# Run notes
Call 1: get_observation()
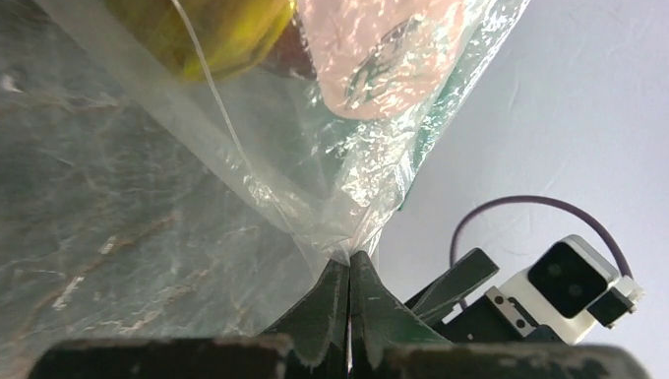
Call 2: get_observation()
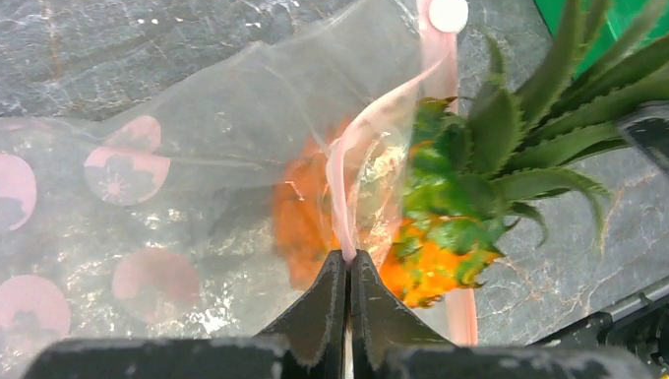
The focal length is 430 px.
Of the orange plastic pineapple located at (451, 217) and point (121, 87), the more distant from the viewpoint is point (121, 87).
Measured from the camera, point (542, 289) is 37.3 cm away.
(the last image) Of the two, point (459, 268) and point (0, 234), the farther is point (0, 234).
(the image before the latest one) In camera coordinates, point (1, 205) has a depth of 10.1 cm.
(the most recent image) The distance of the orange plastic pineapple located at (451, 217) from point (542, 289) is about 27.2 cm.
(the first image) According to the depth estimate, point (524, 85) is 68.6 cm from the camera.
